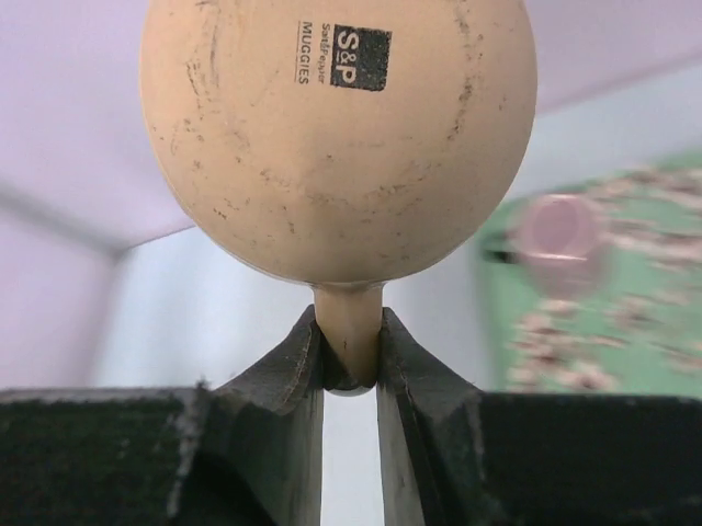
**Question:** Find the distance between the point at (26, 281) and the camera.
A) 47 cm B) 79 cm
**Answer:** B

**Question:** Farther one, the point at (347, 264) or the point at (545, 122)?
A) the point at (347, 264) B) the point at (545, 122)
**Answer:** B

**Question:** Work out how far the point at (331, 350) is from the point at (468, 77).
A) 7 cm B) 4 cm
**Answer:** A

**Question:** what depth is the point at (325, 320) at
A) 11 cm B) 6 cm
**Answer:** A

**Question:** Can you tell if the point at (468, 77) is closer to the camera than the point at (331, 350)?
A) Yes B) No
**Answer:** A

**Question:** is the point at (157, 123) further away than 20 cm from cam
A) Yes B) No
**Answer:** B

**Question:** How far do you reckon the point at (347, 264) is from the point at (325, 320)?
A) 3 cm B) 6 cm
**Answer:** A

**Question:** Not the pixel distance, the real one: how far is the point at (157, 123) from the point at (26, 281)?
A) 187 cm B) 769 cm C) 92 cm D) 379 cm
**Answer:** C

